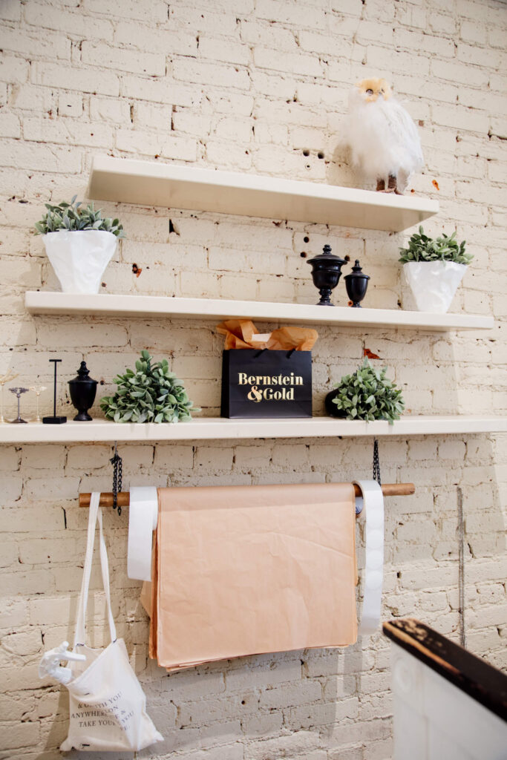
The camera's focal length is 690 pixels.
Q: Find the distance between the white owl figurine and the camera.
[a] 6.4 feet [b] 3.3 feet
A: a
Q: How far away from the viewer does the canvas tote bag at (x=103, y=675) sit?
[a] 5.6 feet [b] 2.6 feet [c] 12.3 feet
A: a
Q: Please tell me the depth of the white ribbon roll at (x=373, y=553) as seen from the camera.
[a] 13.0 feet [b] 3.0 feet [c] 6.2 feet [d] 1.4 feet
A: c
Q: Depth estimate for the hanging chain at (x=461, y=567), please.
[a] 11.8 feet [b] 7.2 feet
A: b
Q: Tell me the distance from the camera to the peach colored paper at (x=253, y=571).
[a] 6.1 feet [b] 4.1 feet
A: a
Q: how far is the white owl figurine at (x=381, y=136) from the peach colored paper at (x=253, y=571) in real life
[a] 17.7 feet [b] 2.0 feet [c] 4.1 feet [d] 8.5 feet
A: c
Q: What distance separates the spot at pixel (x=214, y=142) from the camera?
[a] 3.8 feet [b] 1.3 feet [c] 2.2 feet [d] 6.5 feet
A: d
Q: distance between the canvas tote bag at (x=103, y=675) and the hanging chain at (x=461, y=567)?
[a] 7.7 feet [b] 5.4 feet [c] 3.8 feet [d] 11.1 feet
A: c
